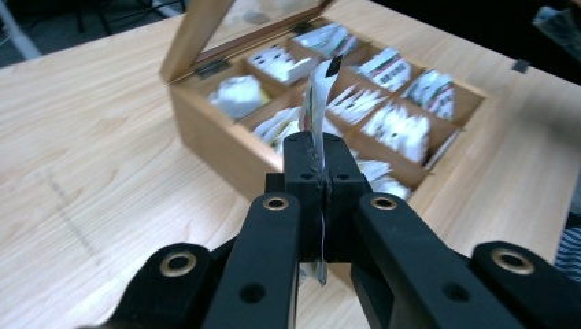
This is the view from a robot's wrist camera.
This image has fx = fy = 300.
The camera is separated from the spot at <59, 305> by 20.8 cm.
Of the box seen at <207, 130> and the spot at <18, 88>, the one farther from the camera is the spot at <18, 88>.
The photo places the spot at <574, 177> at a depth of 34.0 cm.
Along the camera's viewing axis, the spot at <229, 51> is 29.4 cm out.
The camera sees the spot at <252, 251> at a depth of 6.1 cm.
